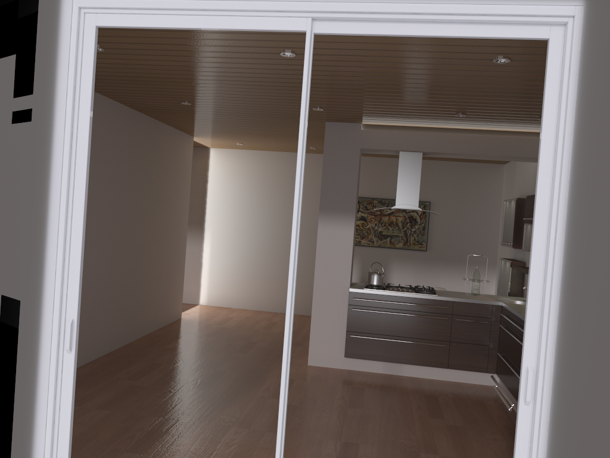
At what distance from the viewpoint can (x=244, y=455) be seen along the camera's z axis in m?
3.58

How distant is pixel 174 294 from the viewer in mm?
7533

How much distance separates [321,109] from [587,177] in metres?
3.28

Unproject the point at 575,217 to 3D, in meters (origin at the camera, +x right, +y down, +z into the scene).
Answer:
(1.13, -0.05, 2.21)

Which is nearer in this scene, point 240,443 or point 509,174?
point 240,443

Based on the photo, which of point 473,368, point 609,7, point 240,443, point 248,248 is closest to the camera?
point 609,7

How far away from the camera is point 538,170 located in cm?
229

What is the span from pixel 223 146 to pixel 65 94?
6219mm

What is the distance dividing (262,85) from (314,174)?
4447 mm

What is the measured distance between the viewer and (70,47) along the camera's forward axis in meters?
2.53

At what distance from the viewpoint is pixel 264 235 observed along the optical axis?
8934 mm

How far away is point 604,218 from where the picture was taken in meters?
2.19

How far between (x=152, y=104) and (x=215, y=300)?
4.35m

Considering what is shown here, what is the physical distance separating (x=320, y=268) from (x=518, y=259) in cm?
257

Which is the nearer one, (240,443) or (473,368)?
(240,443)

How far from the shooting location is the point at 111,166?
555 centimetres

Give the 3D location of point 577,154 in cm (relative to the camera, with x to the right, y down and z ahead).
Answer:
(114, -31, 221)

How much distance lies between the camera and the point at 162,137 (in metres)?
6.74

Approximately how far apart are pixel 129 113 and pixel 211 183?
3.27m

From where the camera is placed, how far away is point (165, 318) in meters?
7.30

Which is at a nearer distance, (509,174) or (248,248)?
(509,174)

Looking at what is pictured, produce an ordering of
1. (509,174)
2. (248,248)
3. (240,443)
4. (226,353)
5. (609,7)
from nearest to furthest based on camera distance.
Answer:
(609,7) → (240,443) → (226,353) → (509,174) → (248,248)

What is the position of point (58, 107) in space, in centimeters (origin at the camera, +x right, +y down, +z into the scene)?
(-118, -59, 254)
